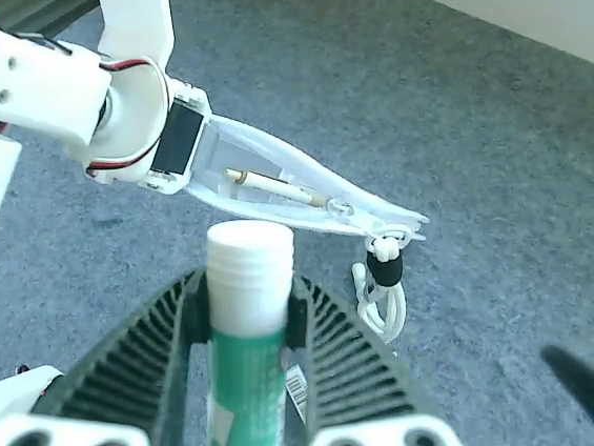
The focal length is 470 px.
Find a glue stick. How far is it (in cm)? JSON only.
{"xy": [249, 264], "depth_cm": 11.3}
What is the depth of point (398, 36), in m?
0.544
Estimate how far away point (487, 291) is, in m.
0.371
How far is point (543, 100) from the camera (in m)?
0.464
